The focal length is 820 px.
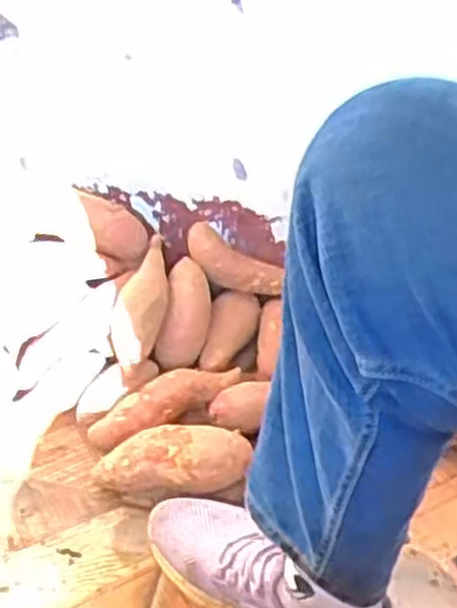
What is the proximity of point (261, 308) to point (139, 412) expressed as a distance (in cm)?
20.3

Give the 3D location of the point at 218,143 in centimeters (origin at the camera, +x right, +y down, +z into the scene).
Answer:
(-1.1, -16.9, 88.9)

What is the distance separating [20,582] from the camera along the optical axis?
2.349 feet

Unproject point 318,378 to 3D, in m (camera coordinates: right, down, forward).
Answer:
(0.053, 0.044, 0.481)

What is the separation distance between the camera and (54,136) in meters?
0.916

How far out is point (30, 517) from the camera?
772 mm

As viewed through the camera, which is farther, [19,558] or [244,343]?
[244,343]

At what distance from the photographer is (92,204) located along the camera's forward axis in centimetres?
90.3

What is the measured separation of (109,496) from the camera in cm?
79.3

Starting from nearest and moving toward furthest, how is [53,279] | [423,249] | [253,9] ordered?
[423,249] → [253,9] → [53,279]

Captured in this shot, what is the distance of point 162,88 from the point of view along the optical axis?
0.873 meters

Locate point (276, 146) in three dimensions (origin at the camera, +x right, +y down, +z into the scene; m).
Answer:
(0.050, -0.163, 0.879)

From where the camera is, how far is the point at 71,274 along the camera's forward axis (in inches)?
35.16

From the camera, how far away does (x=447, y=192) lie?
40.0cm

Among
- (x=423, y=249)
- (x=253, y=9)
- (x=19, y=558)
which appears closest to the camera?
(x=423, y=249)

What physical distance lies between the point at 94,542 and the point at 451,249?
49.5 centimetres

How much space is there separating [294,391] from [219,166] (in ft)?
1.353

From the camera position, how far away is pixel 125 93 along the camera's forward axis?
2.972 ft

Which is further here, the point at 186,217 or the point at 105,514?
the point at 186,217

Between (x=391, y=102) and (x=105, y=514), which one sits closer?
(x=391, y=102)

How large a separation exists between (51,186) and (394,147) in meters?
0.611

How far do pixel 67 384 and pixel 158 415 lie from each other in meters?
0.123

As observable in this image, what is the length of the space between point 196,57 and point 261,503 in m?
0.451
